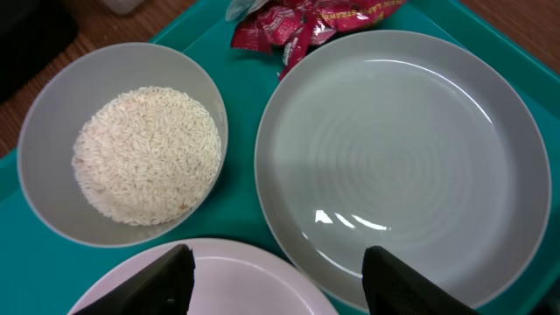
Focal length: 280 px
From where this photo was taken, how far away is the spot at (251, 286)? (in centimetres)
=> 17.8cm
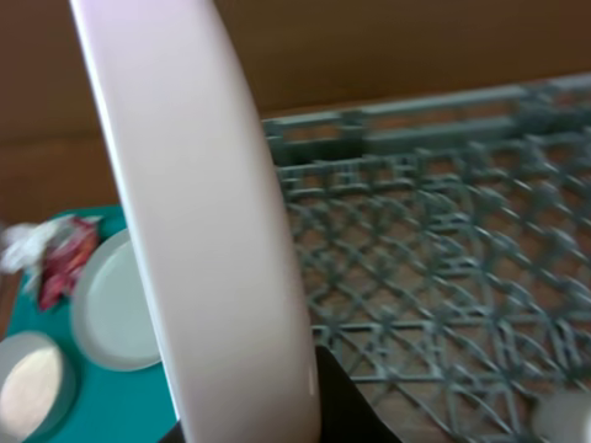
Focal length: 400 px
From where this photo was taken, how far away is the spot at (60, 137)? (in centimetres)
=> 66.0cm
